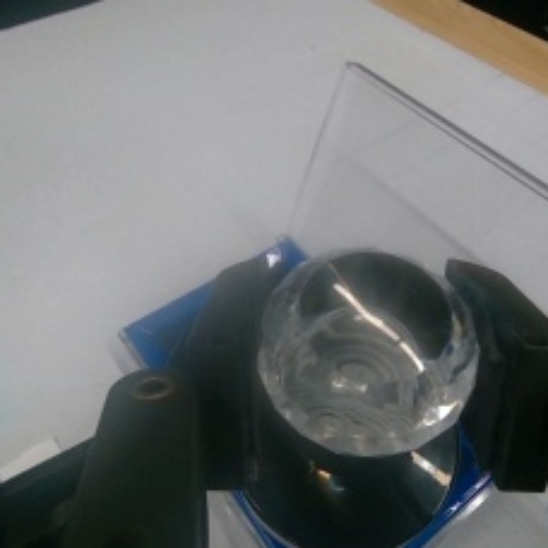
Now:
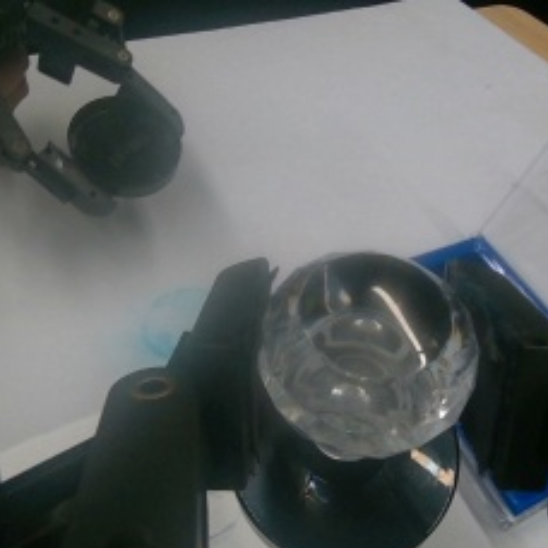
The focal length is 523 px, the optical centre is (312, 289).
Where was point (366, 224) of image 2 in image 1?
[158, 247]
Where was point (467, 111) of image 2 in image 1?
[288, 81]
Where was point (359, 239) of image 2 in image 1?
[148, 268]
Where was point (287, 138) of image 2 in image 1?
[64, 154]
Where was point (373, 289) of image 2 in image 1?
moved
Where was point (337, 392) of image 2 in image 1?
moved
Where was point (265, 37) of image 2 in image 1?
[47, 33]
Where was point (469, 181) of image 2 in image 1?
[289, 166]
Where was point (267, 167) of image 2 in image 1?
[37, 196]
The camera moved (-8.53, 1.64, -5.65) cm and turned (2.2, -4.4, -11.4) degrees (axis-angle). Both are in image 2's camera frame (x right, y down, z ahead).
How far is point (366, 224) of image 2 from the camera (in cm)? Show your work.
Match in image 1: (158, 247)
Lens distortion: small
With the camera's turn undone = (158, 247) rotated by (-2.2, 4.4, 11.4) degrees = (210, 243)
Parallax in x = 210 - 366 = -156 px
Pixels from centre = 210 - 312 = -102 px
Depth = (focal length * move right - pixels from centre * move ahead) / parallax = (523 * (-8.53) - (-102) * (-5.65)) / (-156) = (-4461.19 - 576.3) / (-156) = -5037.49 / (-156) = 32.3 cm
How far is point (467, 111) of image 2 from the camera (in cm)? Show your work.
Match in image 1: (288, 81)
Lens distortion: small
With the camera's turn undone = (288, 81) rotated by (-2.2, 4.4, 11.4) degrees = (367, 107)
Parallax in x = 367 - 467 = -100 px
Pixels from centre = 367 - 312 = 55 px
Depth = (focal length * move right - pixels from centre * move ahead) / parallax = (523 * (-8.53) - 55 * (-5.65)) / (-100) = (-4461.19 - (-310.75)) / (-100) = -4150.44 / (-100) = 41.5 cm
